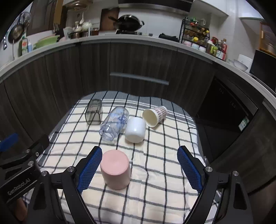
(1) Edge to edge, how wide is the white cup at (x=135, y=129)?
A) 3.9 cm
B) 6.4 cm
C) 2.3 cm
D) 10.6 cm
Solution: B)
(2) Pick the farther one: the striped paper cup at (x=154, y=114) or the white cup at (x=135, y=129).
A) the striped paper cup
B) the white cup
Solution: A)
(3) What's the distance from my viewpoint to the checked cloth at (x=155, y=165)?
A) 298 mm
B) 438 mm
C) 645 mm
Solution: A)
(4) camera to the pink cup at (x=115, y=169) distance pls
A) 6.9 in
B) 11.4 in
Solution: A)
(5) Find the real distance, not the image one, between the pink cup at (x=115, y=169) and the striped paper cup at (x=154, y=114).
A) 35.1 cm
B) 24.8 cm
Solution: B)
